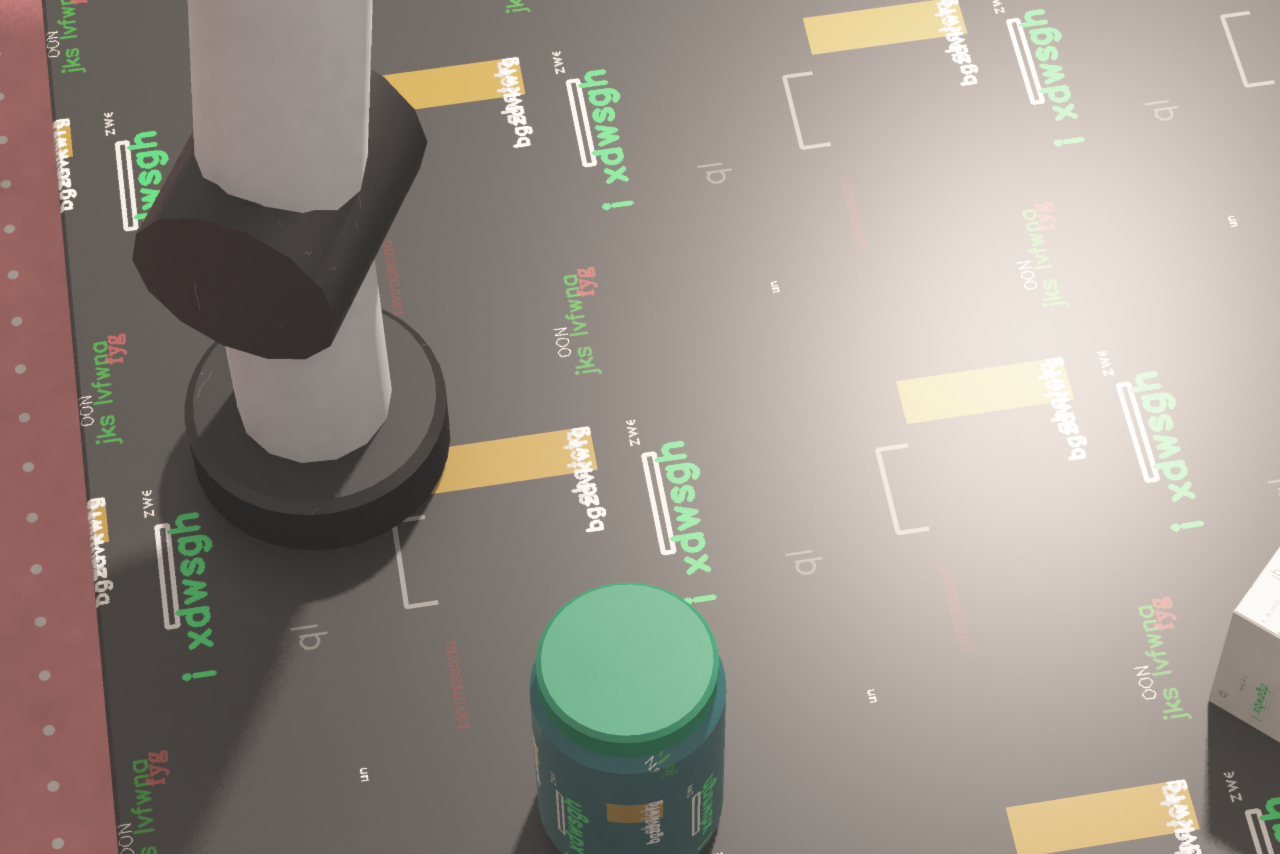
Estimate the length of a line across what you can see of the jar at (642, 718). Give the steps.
True size ≈ 6.9 cm
Endpoints: (532, 718), (725, 718)
Size in the image = 725 − 532 = 193 px
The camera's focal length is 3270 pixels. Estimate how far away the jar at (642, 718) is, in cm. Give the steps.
Depth = focal length × true size / size in the image = 3270 × 6.9 / 193 = 116.9 cm
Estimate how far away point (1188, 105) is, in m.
1.446
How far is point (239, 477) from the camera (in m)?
1.301
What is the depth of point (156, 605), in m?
1.310
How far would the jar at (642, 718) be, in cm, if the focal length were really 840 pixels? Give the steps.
Depth = focal length × true size / size in the image = 840 × 6.9 / 193 = 30.0 cm
